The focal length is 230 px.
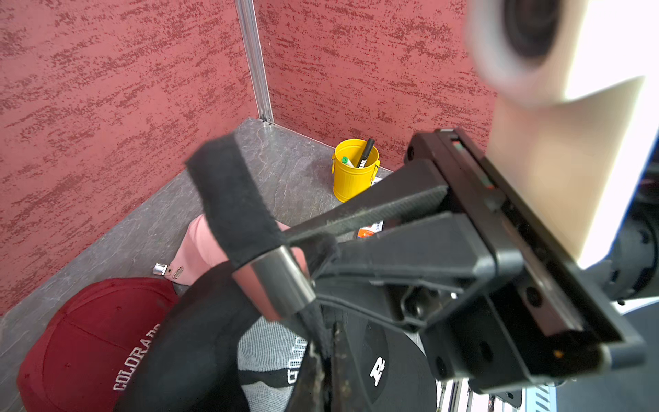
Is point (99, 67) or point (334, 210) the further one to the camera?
point (99, 67)

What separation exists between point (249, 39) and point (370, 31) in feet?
1.14

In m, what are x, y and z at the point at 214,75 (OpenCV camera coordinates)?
(-0.293, -0.314, 0.602)

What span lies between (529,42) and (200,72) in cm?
67.9

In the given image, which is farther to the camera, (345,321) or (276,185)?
(276,185)

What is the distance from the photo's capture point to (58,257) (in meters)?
0.46

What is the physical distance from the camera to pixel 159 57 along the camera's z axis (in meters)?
0.48

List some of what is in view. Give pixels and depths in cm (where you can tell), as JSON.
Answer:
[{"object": "buckle", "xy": [275, 281], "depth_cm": 7.4}, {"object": "black strap", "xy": [231, 199]}, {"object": "red cap", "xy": [100, 331], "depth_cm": 29.8}, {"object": "yellow cup", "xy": [354, 171], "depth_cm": 49.0}]

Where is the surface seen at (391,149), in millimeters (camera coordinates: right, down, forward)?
(184, -147, 664)

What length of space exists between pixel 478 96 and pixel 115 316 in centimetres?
71.2

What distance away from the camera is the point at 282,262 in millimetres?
75

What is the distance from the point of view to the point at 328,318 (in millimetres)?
101

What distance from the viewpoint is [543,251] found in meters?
0.08

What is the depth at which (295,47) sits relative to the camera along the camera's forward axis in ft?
2.00

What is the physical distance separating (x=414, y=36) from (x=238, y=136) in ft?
1.73

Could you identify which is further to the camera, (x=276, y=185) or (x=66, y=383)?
(x=276, y=185)

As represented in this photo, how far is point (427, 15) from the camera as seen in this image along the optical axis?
433 mm

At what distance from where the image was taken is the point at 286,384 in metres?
0.18
